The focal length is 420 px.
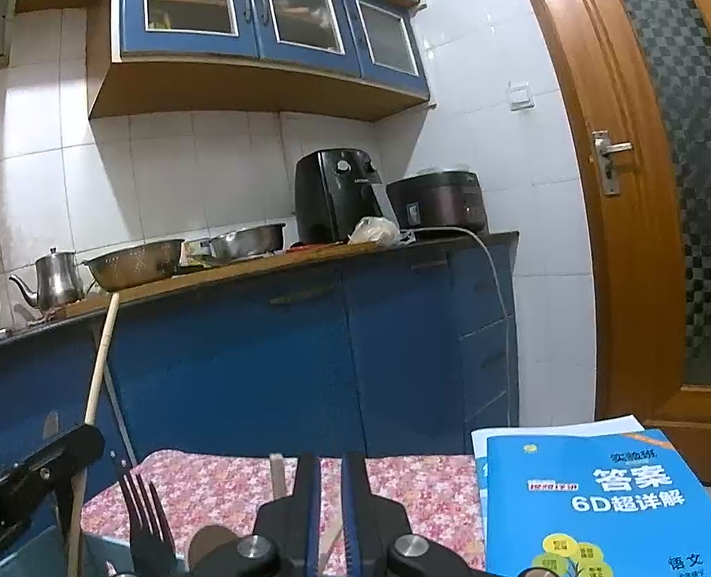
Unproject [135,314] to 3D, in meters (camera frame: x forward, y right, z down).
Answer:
(0.553, -0.317, 0.030)

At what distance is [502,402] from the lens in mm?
1308

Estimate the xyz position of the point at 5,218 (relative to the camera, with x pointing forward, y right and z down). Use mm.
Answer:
(766, -844, -219)

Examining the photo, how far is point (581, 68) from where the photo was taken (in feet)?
3.173

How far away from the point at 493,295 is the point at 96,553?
124.6cm

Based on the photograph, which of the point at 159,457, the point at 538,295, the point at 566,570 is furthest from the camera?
the point at 538,295

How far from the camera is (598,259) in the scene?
109.9 cm

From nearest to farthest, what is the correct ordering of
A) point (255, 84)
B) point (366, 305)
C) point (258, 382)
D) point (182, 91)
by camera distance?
1. point (258, 382)
2. point (366, 305)
3. point (182, 91)
4. point (255, 84)

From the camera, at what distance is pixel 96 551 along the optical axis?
143 mm

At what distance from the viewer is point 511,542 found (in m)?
0.228

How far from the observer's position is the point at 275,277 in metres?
0.726

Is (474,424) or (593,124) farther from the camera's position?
(474,424)

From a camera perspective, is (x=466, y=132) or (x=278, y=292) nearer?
(x=278, y=292)

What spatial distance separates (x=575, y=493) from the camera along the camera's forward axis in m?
0.268

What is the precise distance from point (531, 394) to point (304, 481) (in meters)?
1.469

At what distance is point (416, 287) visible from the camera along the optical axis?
0.997 meters

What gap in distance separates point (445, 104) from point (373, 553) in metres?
1.588

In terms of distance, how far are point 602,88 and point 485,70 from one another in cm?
46.1

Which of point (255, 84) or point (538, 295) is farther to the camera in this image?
point (538, 295)

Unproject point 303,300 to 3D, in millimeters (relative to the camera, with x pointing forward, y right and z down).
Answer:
(768, -94, 22)

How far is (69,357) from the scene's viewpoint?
0.477 m

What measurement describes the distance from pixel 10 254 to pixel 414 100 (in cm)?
136.9

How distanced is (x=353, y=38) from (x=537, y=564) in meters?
1.392
